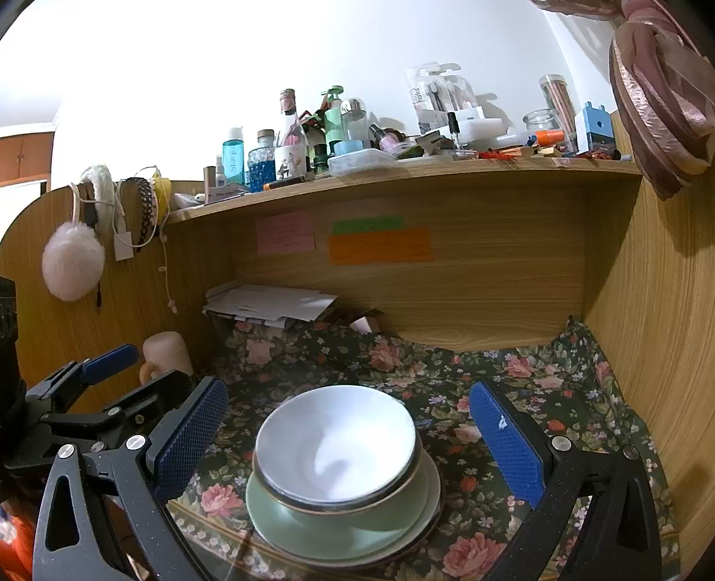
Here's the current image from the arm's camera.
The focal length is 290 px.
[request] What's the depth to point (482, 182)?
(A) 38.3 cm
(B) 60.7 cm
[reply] A
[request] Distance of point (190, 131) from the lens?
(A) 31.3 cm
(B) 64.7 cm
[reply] B
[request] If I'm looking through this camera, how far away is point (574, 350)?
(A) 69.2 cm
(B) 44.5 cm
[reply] B
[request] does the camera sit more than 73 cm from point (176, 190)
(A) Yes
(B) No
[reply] B
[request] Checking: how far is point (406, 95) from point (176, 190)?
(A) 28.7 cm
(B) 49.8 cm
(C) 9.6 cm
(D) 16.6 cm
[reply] B
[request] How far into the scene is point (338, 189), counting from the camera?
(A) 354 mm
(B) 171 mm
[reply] A
